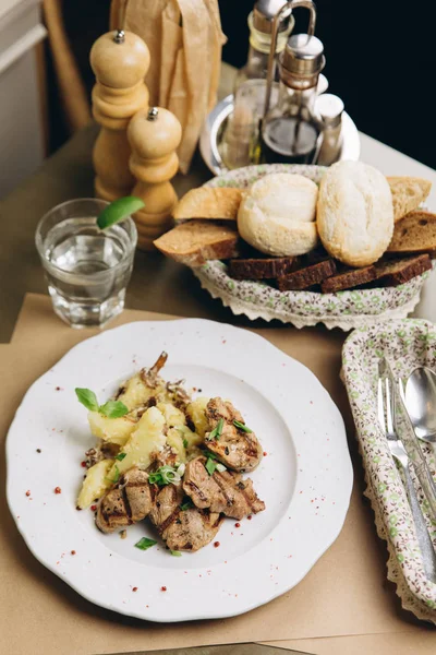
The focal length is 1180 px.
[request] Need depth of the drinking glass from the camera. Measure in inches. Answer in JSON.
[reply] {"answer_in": 44.3}
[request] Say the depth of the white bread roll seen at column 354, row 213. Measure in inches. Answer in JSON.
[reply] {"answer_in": 41.9}
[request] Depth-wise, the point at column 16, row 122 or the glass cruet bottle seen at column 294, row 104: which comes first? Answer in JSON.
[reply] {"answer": "glass cruet bottle seen at column 294, row 104"}
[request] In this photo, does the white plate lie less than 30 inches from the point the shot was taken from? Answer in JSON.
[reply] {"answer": false}
